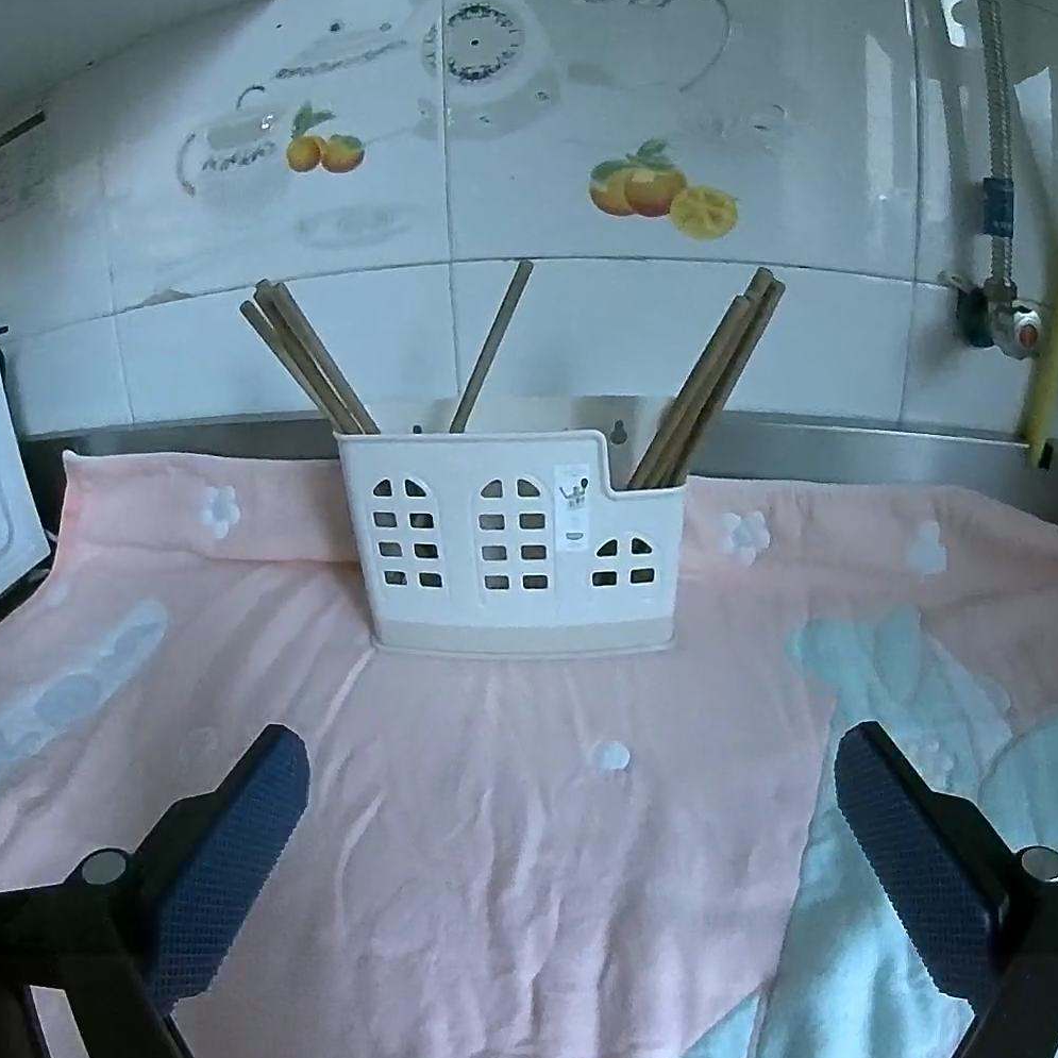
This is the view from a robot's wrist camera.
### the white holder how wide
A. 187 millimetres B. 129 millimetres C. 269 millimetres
A. 187 millimetres

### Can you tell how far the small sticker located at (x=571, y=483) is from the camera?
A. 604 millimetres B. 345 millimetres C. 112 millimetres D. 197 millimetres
B. 345 millimetres

